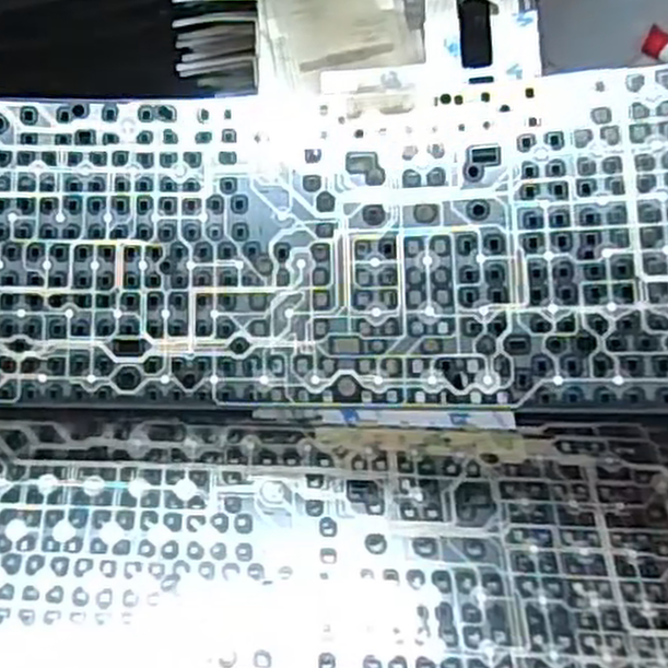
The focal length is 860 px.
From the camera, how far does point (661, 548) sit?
0.37m

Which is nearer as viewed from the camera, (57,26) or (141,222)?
(141,222)

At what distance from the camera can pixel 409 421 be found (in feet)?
1.25

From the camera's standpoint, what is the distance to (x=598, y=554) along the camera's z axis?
0.36 metres

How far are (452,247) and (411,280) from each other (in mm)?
19

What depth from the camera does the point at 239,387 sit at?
0.33 m

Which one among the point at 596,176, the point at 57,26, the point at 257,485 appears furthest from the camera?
the point at 57,26

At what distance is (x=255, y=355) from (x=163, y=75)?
189mm

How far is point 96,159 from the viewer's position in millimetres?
328

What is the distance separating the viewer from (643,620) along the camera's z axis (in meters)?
0.35

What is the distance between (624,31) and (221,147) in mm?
334

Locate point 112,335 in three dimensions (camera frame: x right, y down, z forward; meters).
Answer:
(-0.086, 0.000, 0.325)

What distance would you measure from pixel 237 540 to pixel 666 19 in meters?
0.42

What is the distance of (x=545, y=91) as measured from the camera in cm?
32.7

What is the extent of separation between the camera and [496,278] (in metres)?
0.32

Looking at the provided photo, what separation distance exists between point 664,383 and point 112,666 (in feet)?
0.71

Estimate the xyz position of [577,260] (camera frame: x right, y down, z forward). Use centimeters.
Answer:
(8.4, -2.7, 31.9)

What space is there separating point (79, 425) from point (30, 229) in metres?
0.09

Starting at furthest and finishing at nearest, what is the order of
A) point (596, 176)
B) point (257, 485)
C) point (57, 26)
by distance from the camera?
point (57, 26) → point (257, 485) → point (596, 176)

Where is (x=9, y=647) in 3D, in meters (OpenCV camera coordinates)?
(-0.120, 0.115, 0.313)

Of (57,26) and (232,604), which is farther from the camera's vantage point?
(57,26)

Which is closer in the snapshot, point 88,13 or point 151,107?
point 151,107

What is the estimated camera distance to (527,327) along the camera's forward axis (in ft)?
1.04
